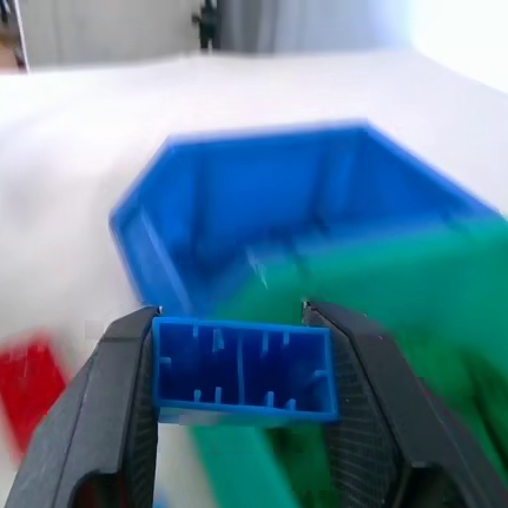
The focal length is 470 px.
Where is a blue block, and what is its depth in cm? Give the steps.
Pixel: (220, 371)
Endpoints: (154, 370), (333, 373)
Apparent size = sqrt((333 - 154)**2 + (373 - 370)**2) = 179 px
True size ~ 3.1 cm
Distance from the camera = focal length * true size / apparent size = 470 * 3.1 / 179 = 8.1 cm
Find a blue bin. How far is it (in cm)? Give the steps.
Pixel: (218, 206)
Endpoints: (122, 250), (407, 152)
Apparent size = sqrt((407 - 122)**2 + (250 - 152)**2) = 301 px
True size ~ 19.2 cm
Distance from the camera = focal length * true size / apparent size = 470 * 19.2 / 301 = 30.0 cm
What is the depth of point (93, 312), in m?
0.279
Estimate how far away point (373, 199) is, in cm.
32.5
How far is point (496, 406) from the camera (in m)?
0.223
